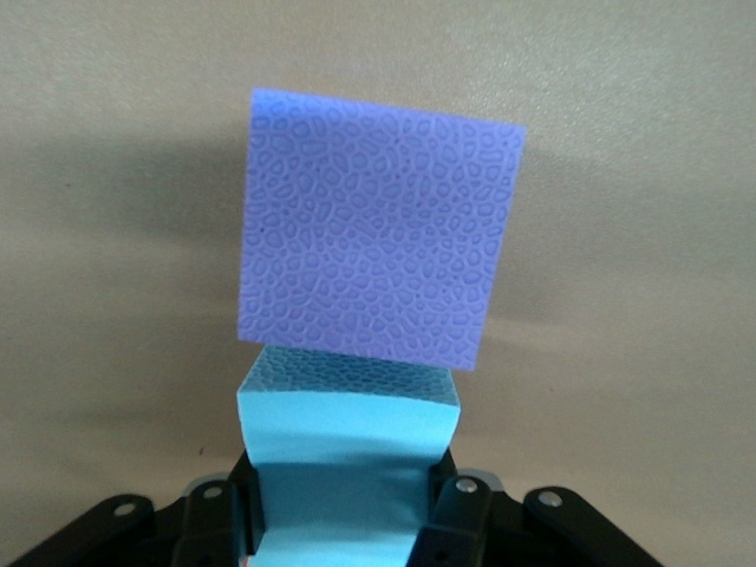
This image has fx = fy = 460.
### How wide is the purple block from the gripper's point of view?
about 5.7 centimetres

### How far from the camera would you say the purple block is?
about 10.0 centimetres

